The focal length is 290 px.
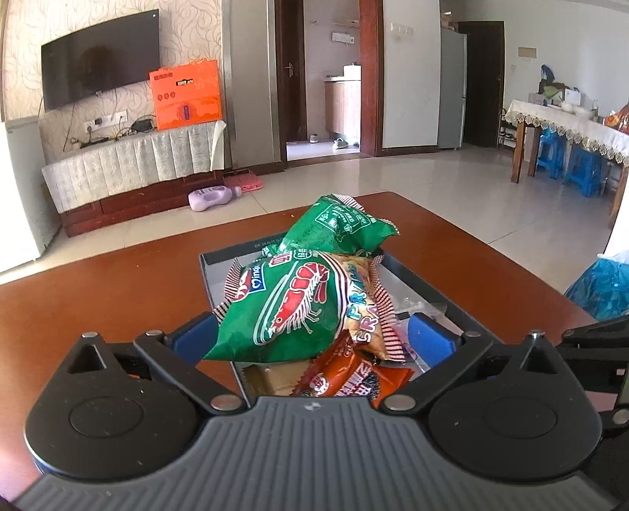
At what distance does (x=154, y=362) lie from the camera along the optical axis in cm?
6.9

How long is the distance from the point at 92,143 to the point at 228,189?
1.134 m

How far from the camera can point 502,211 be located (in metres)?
1.541

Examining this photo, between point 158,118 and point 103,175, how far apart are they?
1.555 feet

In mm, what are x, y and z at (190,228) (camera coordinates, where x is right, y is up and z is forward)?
(-648, 88, 1419)

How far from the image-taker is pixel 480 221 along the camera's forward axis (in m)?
1.425

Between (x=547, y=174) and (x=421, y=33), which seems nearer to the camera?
(x=421, y=33)

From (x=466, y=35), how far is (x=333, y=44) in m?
1.636

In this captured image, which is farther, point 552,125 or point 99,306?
point 552,125

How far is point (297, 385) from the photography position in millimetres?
144

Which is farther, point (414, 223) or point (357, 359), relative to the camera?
point (414, 223)

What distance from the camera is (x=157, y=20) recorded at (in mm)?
1272

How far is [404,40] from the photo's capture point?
83.74 inches

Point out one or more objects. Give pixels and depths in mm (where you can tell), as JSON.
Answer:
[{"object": "shallow dark box", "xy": [244, 249], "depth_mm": 302}, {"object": "blue plastic bag", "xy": [602, 287]}, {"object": "green prawn-cracker bag", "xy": [291, 311], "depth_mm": 166}, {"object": "orange-red packet", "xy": [346, 381], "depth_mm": 138}, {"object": "table", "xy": [98, 299], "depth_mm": 275}]

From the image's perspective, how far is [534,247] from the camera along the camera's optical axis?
1175 mm

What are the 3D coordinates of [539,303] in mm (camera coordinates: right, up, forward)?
(250, -65, 249)

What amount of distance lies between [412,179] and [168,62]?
195.5 cm

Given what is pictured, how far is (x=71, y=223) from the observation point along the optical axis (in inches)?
54.02
